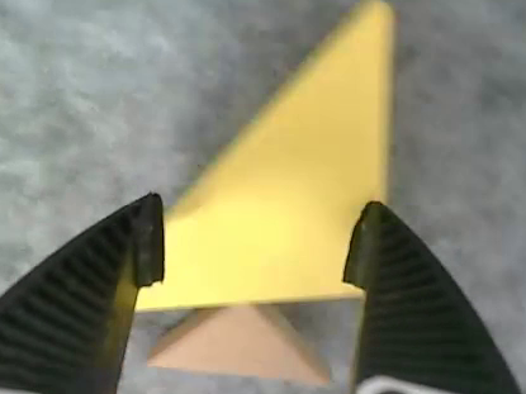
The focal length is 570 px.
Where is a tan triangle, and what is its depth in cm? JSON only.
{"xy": [236, 342], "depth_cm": 15.2}
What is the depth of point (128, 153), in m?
0.132
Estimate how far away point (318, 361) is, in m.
0.158
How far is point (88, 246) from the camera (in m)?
0.104
